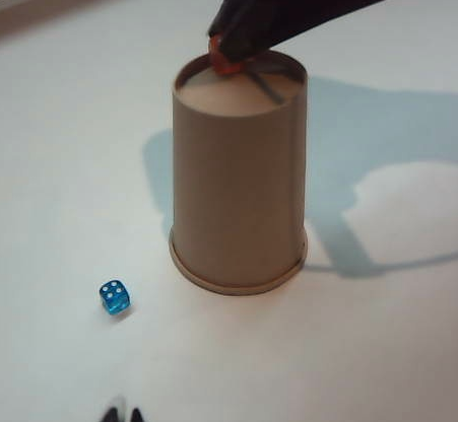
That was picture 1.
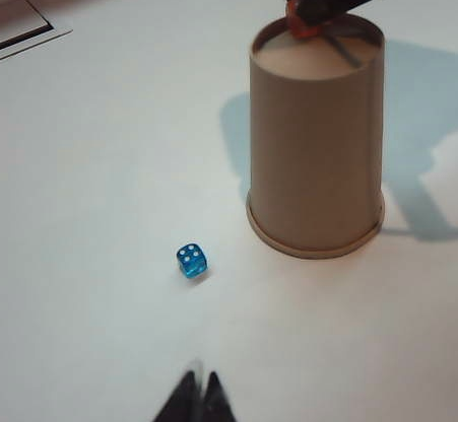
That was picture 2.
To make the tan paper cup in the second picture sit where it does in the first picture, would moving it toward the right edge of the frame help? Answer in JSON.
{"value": "no"}
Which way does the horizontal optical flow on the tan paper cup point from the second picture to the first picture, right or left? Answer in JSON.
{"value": "left"}
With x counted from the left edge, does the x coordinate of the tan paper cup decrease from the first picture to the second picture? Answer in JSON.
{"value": "no"}
